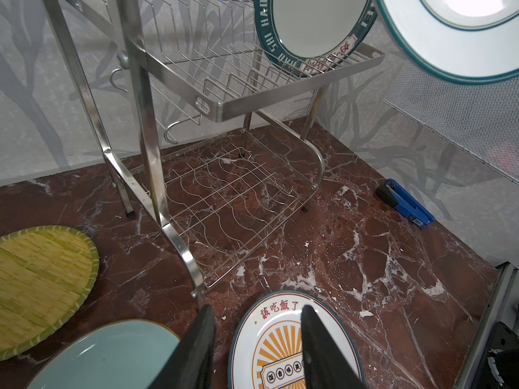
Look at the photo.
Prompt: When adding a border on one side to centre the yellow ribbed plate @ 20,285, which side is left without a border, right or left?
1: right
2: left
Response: 1

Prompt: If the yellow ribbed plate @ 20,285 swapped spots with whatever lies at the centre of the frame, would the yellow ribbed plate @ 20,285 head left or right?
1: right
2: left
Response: 1

